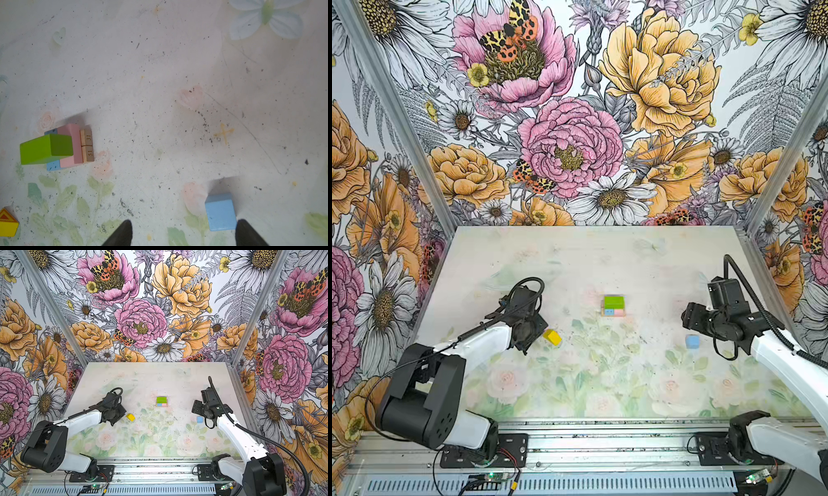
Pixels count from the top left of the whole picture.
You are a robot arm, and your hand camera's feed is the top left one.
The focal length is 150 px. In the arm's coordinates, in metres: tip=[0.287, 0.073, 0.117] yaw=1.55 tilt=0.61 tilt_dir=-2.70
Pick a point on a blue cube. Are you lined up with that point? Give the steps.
Blue cube: pixel (221, 212)
Going straight down, the gripper lands at: (207, 189)
Gap right in the picture ≈ 0.018 m
Gap up in the picture ≈ -0.016 m
Picture right, in the arm's axes = (cos(yaw), sin(yaw)) = (cos(1.55), sin(1.55)) = (0.021, 1.000)
Picture up, in the arm's axes = (-sin(yaw), cos(yaw)) = (-1.000, 0.021)
Move = gap right × picture right + gap up × picture up = 0.018 × (0.021, 1.000) + (-0.016) × (-1.000, 0.021) = (0.016, 0.018) m
New position = tip + move = (0.287, 0.073) + (0.016, 0.018) = (0.303, 0.091) m
Length of the move = √(0.016² + 0.018²) = 0.024 m
Lined up (within 0.02 m)? 0.024 ≥ 0.02, so no
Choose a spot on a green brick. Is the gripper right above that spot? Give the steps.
Green brick: pixel (45, 149)
Going straight down, the gripper lands at: (207, 189)
Gap right in the picture ≈ -0.204 m
Gap up in the picture ≈ 0.051 m
Picture right, in the arm's axes = (cos(yaw), sin(yaw)) = (cos(1.55), sin(1.55)) = (0.021, 1.000)
Picture up, in the arm's axes = (-sin(yaw), cos(yaw)) = (-1.000, 0.021)
Move = gap right × picture right + gap up × picture up = -0.204 × (0.021, 1.000) + 0.051 × (-1.000, 0.021) = (-0.055, -0.203) m
New position = tip + move = (0.287, 0.073) + (-0.055, -0.203) = (0.232, -0.130) m
Length of the move = √((-0.055)² + (-0.203)²) = 0.210 m
Lined up (within 0.02 m)? 0.210 ≥ 0.02, so no
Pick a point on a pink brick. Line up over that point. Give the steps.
Pink brick: pixel (77, 150)
Going straight down, the gripper lands at: (207, 189)
Gap right in the picture ≈ -0.196 m
Gap up in the picture ≈ 0.049 m
Picture right, in the arm's axes = (cos(yaw), sin(yaw)) = (cos(1.55), sin(1.55)) = (0.021, 1.000)
Picture up, in the arm's axes = (-sin(yaw), cos(yaw)) = (-1.000, 0.021)
Move = gap right × picture right + gap up × picture up = -0.196 × (0.021, 1.000) + 0.049 × (-1.000, 0.021) = (-0.053, -0.195) m
New position = tip + move = (0.287, 0.073) + (-0.053, -0.195) = (0.234, -0.122) m
Length of the move = √((-0.053)² + (-0.195)²) = 0.202 m
Lined up before moving (within 0.02 m)? 0.202 ≥ 0.02, so no
